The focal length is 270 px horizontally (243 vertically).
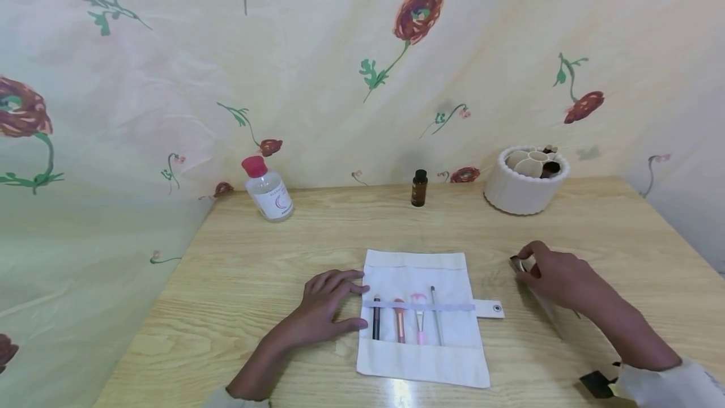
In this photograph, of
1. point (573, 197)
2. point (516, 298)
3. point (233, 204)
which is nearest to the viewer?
point (516, 298)

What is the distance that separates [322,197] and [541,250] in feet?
1.54

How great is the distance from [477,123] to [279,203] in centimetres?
45.3

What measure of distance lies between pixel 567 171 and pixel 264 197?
0.60 meters

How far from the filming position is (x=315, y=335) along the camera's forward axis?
0.41 meters

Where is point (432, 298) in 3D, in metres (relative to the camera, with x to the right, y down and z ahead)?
(0.136, 0.181, 0.462)

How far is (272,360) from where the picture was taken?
372 millimetres

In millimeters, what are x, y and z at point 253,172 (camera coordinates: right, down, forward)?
(-202, -70, 544)

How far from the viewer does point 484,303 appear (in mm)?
442

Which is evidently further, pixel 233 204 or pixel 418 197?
pixel 233 204

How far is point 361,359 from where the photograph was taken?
0.41 metres

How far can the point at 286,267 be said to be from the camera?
1.824ft

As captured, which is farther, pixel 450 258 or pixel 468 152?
pixel 468 152

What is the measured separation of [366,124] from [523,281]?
416 mm

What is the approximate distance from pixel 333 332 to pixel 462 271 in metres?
0.25

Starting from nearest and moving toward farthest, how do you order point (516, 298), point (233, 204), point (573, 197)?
point (516, 298), point (573, 197), point (233, 204)

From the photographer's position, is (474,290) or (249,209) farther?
(249,209)

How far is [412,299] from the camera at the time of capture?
1.522 feet

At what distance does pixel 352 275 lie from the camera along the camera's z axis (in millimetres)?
492

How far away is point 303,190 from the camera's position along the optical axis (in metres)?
0.71

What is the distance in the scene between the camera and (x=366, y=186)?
2.280ft

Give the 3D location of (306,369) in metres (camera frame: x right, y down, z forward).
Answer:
(-0.073, 0.284, 0.417)

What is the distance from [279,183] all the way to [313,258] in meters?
0.19
